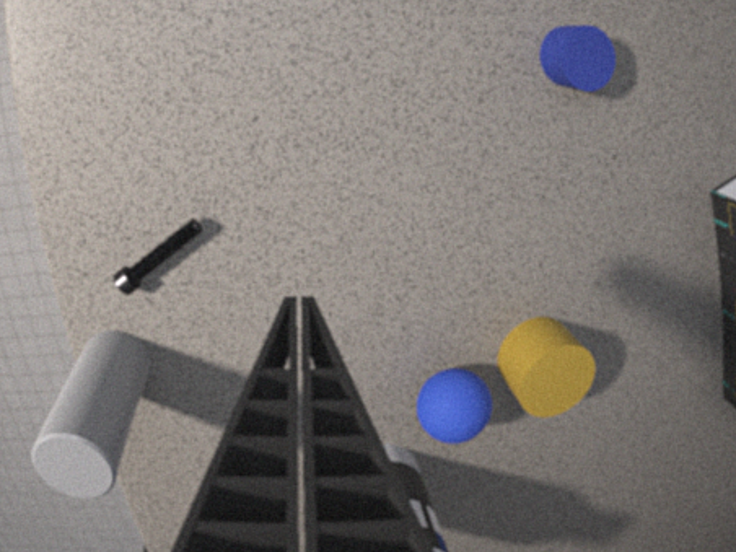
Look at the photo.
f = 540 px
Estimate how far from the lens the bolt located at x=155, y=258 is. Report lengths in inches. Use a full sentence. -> The bolt located at x=155, y=258 sits 9.0 in from the camera.
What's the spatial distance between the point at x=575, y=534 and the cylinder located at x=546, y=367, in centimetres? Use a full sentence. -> The segment joining the point at x=575, y=534 and the cylinder located at x=546, y=367 has a length of 22.0 cm.
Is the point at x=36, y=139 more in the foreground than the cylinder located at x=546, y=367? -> yes
